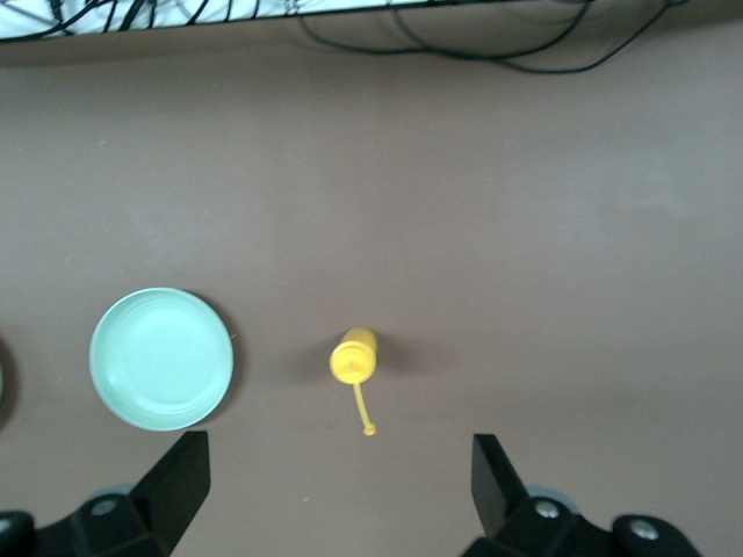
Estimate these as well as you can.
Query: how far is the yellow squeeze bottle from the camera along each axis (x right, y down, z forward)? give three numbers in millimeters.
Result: (-21, 81, 479)
